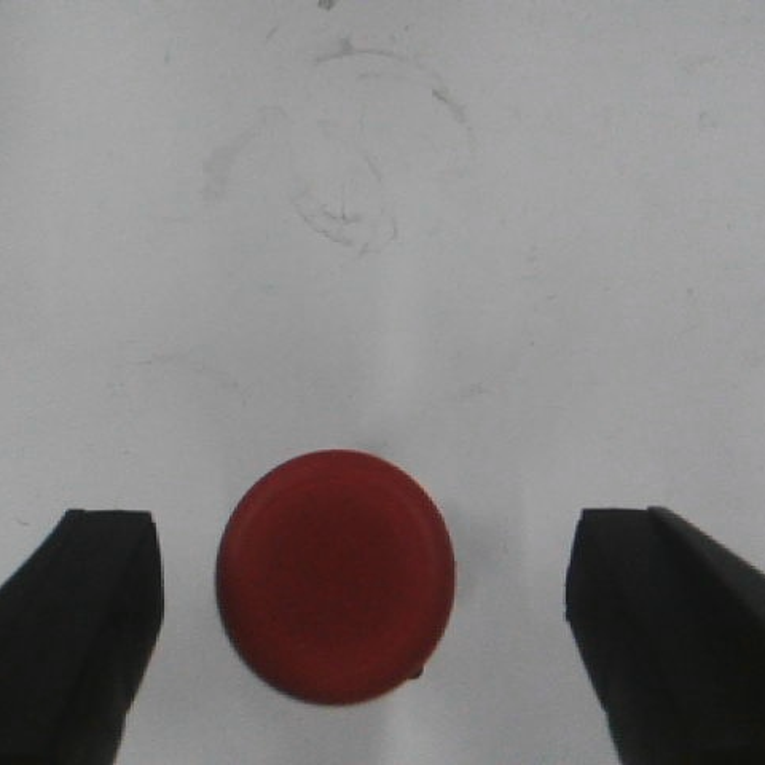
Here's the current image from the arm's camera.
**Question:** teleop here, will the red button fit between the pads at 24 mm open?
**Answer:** no

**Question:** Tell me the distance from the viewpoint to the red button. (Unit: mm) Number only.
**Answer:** 149

